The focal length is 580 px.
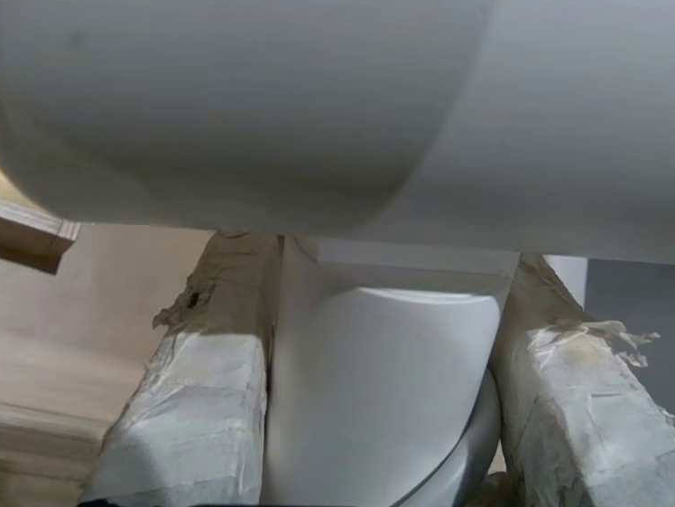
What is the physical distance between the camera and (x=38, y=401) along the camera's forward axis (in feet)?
2.005

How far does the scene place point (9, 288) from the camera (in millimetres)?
619

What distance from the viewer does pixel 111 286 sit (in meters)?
0.682

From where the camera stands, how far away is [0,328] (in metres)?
0.606

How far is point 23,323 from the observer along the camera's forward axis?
0.619 meters

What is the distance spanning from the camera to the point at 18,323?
61.7 centimetres

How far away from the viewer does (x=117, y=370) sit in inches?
26.20

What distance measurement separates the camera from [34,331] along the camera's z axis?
62.5cm

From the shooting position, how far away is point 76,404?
2.075 feet
